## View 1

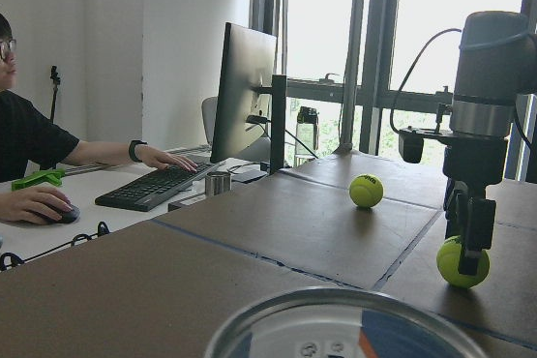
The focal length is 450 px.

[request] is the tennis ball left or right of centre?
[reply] right
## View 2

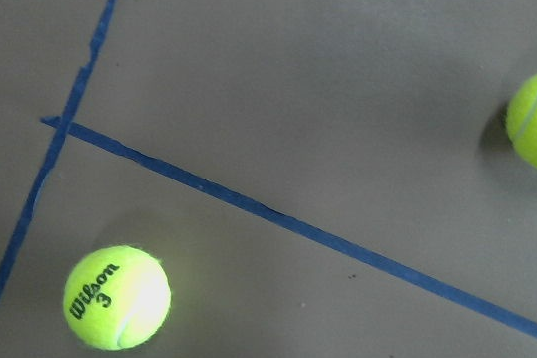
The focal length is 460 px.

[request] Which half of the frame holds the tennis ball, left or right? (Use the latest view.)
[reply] left
